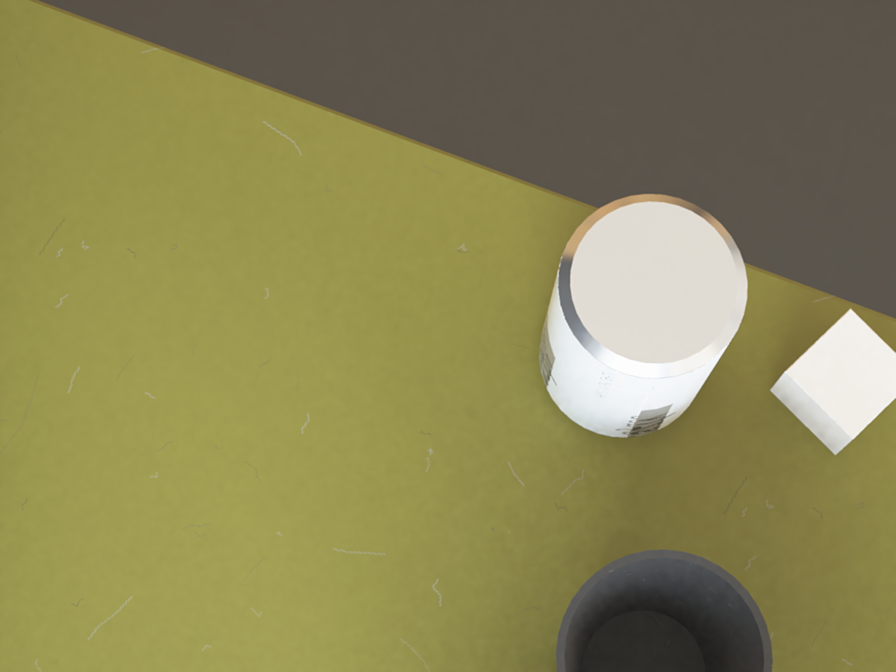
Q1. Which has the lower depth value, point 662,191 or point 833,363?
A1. Point 833,363

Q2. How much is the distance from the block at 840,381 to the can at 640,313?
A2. 12.1 cm

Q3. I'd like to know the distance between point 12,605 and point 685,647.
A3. 26.1 cm

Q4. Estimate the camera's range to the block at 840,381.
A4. 83.1 cm

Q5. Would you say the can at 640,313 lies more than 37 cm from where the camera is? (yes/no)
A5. Yes

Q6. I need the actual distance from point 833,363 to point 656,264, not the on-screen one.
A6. 11.6 cm

